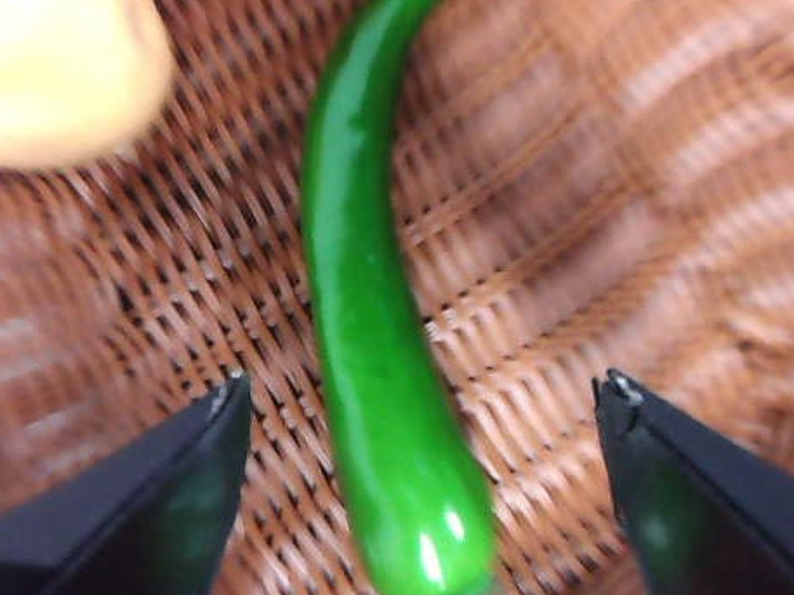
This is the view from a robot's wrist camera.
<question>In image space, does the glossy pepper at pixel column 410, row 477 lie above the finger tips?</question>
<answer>No.</answer>
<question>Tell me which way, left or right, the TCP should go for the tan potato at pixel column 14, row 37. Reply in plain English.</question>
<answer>Relative to the end effector, the tan potato at pixel column 14, row 37 falls on the left.</answer>
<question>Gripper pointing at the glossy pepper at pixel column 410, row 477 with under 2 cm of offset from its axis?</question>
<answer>no</answer>
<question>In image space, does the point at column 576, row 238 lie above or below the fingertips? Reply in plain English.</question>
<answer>In the photo, the point at column 576, row 238 is above the fingertips.</answer>
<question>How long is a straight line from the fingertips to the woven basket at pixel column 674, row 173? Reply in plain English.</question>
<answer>Right now, the woven basket at pixel column 674, row 173 is 9.8 cm from the gripper tips.</answer>
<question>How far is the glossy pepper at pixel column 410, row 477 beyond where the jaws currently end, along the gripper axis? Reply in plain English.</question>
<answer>In the gripper's forward direction, the gap from the tips to the glossy pepper at pixel column 410, row 477 measures 2.3 cm.</answer>
